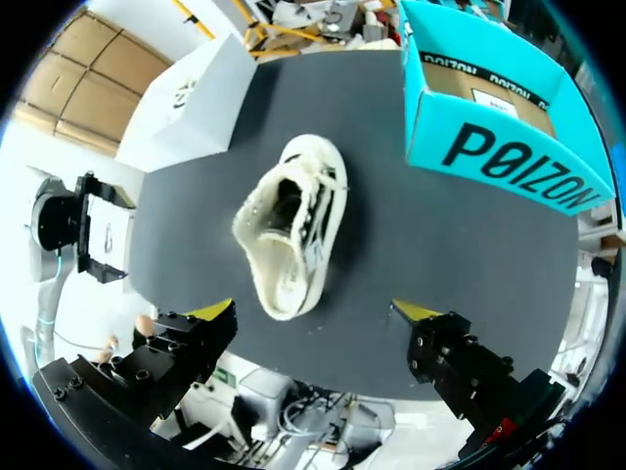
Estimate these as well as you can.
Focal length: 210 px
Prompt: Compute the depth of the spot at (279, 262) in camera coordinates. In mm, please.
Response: About 272 millimetres.

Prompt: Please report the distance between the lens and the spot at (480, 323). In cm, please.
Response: About 20.9 centimetres.

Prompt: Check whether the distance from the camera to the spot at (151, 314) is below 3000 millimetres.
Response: Yes.

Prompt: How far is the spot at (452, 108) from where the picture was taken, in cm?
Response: About 13.1 centimetres.

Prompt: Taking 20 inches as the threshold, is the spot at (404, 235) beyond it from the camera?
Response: No.

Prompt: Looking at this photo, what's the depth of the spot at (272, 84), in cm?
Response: About 37.8 centimetres.

